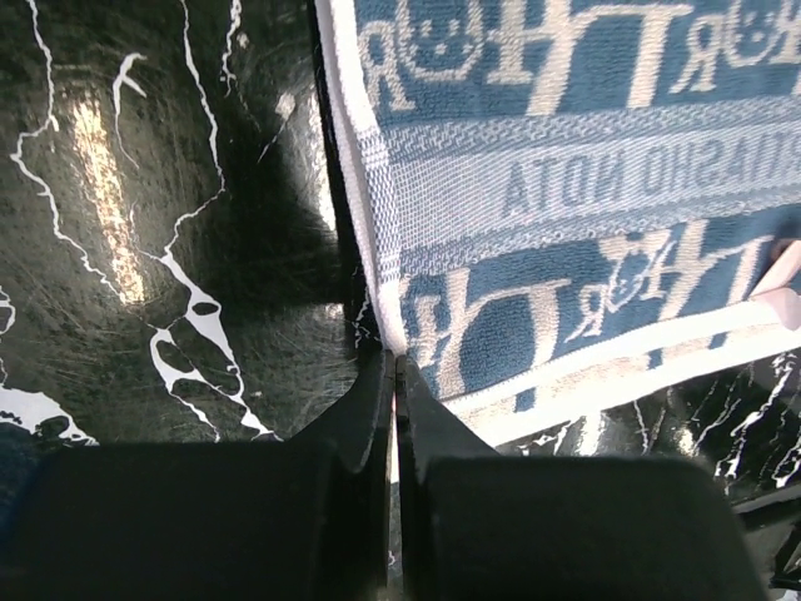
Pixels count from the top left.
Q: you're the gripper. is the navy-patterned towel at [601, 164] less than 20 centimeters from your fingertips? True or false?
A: True
